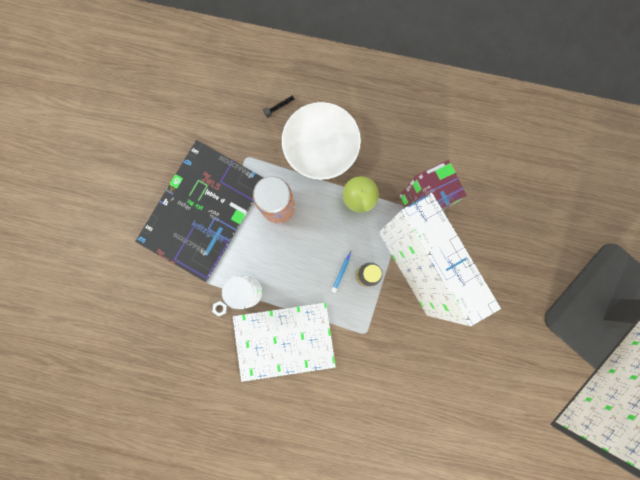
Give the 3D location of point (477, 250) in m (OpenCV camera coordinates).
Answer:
(0.318, 0.021, 1.085)

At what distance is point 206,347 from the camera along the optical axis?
1069 mm

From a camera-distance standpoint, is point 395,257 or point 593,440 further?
point 395,257

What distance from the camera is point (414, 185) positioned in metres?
0.94

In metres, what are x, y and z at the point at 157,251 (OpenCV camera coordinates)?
(-0.325, 0.023, 1.074)

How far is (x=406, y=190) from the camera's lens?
40.11 inches

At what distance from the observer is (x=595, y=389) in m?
0.88

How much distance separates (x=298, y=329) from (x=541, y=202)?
555 millimetres

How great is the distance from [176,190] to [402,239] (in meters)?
0.48

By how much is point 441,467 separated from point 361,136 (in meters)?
0.68

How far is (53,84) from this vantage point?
1.12m

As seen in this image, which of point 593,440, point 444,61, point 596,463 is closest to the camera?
point 593,440

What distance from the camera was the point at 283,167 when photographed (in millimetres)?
1102

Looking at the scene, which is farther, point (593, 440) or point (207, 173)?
point (207, 173)

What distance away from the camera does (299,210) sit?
1093mm

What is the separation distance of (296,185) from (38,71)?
1.940 feet

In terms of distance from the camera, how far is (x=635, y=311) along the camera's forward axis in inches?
38.65
